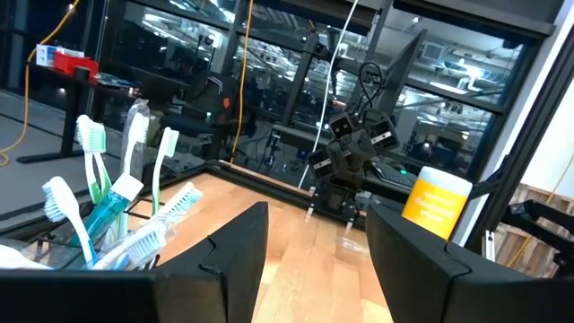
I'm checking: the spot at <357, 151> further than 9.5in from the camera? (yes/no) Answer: Yes.
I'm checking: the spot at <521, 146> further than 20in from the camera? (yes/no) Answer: Yes.
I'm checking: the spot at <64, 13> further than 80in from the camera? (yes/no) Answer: Yes.
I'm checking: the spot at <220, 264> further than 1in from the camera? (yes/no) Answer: Yes.
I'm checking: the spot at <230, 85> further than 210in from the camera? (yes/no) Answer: No.
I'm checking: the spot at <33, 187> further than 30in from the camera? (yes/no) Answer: Yes.
